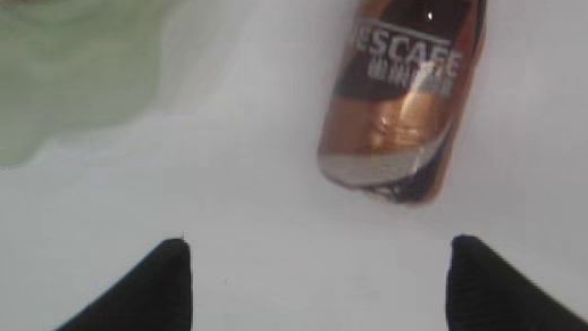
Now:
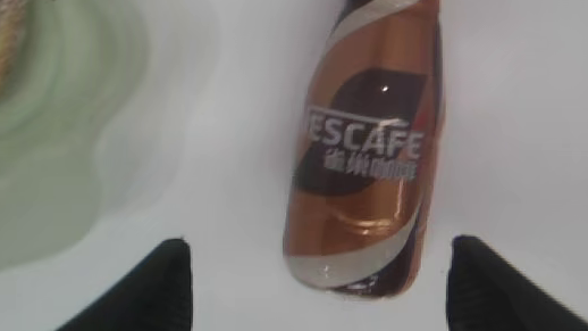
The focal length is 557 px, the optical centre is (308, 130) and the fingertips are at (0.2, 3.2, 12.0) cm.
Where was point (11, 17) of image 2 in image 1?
out of view
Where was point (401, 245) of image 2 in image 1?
[429, 157]
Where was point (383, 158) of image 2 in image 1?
[423, 71]
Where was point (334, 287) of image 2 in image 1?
[362, 185]
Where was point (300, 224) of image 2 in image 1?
[337, 127]
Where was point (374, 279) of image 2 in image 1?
[399, 187]
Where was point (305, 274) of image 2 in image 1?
[337, 172]
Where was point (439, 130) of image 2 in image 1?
[476, 59]
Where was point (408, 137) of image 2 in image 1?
[448, 55]
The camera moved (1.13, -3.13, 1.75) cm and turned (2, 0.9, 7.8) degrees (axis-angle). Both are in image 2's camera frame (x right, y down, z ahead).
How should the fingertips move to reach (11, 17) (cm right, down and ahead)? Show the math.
In image 1: out of view, so can't triangulate
Estimated depth: about 25.0 cm
Right of the camera: about -13.1 cm
Down from the camera: about -5.0 cm
Offset = (right, down, depth) - fingertips = (-13.1, -5.0, 25.0) - (0.2, 3.2, 12.0) = (-13.3, -8.2, 13.0) cm
Would the fingertips close on that exact spot? no
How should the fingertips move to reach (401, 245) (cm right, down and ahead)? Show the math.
In image 1: (429, 157)
Lens distortion: small
With the camera's turn undone = (429, 157) rotated by (-2, -0.9, -7.8) degrees = (424, 160)
Parallax in y = 160 - 245 = -85 px
Pixels from centre = 160 - 130 = 30 px
Depth = (focal length * move down - pixels from centre * move ahead) / parallax = (557 * (-3.13) - 30 * 1.75) / (-85) = (-1743.41 - 52.5) / (-85) = -1795.91 / (-85) = 21.1 cm
Right of the camera = (x - centre x) * depth / focal length = (401 - 308) * 21.1 / 557 = 3.5 cm
Down from the camera = (y - centre y) * depth / focal length = (245 - 130) * 21.1 / 557 = 4.4 cm
Offset = (right, down, depth) - fingertips = (3.5, 4.4, 21.1) - (0.2, 3.2, 12.0) = (3.3, 1.2, 9.1) cm
Would the fingertips close on that exact spot? no
